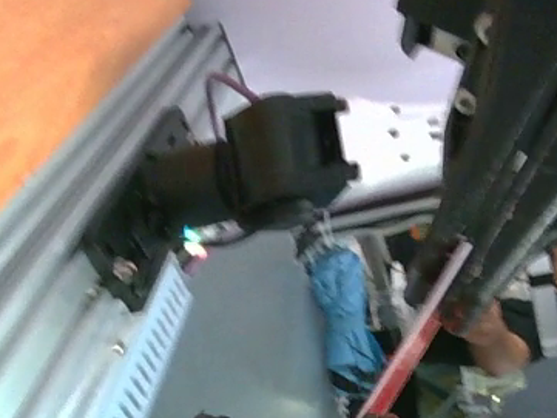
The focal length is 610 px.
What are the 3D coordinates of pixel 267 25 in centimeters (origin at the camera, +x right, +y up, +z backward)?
(-1.2, 21.1, -70.3)

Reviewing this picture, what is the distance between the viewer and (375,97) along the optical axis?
0.746 metres

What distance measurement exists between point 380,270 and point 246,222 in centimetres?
97.7

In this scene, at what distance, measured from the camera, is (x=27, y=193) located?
0.339 metres

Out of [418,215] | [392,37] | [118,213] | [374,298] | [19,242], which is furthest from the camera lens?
[374,298]

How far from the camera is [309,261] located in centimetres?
82.6

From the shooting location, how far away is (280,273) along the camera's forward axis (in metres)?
0.721

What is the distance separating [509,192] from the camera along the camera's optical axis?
0.094 metres

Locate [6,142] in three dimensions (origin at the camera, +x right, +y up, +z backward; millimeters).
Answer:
(-147, 36, -330)

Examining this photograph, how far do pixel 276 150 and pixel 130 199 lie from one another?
0.360 ft

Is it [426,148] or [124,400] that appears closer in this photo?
[124,400]

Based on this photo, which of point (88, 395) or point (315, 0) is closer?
point (88, 395)

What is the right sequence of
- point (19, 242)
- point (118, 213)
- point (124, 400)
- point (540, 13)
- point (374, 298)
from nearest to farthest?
point (540, 13) < point (19, 242) < point (124, 400) < point (118, 213) < point (374, 298)

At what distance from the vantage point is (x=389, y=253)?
4.726 ft

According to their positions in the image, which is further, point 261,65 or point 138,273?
point 261,65

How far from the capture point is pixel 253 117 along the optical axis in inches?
15.59

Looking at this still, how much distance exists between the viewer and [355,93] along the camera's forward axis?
0.745 m

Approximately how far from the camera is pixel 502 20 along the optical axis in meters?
0.103

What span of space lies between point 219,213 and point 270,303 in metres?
0.263

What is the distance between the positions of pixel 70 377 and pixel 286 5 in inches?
19.35

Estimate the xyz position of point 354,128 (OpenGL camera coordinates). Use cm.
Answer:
(5.1, 5.3, -40.5)

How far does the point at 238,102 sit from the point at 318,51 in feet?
0.367

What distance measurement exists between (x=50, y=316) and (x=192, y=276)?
17.6 cm
